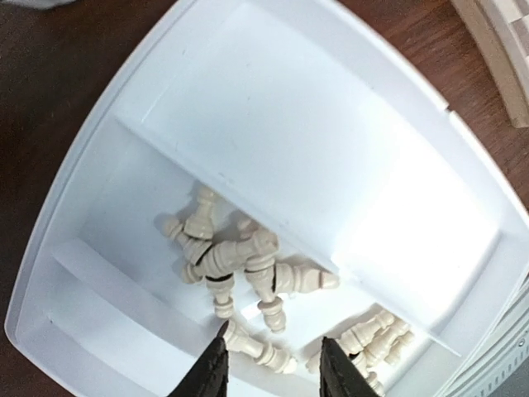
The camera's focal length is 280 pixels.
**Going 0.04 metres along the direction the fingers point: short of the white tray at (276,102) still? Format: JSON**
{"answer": true}

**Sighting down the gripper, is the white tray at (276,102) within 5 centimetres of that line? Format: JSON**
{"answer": false}

